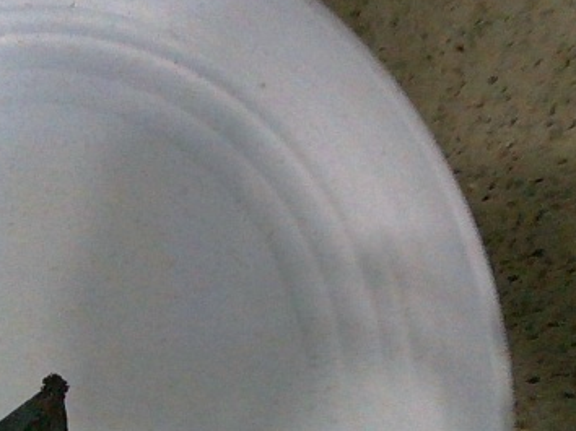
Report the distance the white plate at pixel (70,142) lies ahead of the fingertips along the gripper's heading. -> Only counting the approach direction, the white plate at pixel (70,142) is forward of the fingertip plane by 64 millimetres.
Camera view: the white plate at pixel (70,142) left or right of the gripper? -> To grasp the white plate at pixel (70,142), the jaws have to slide left.
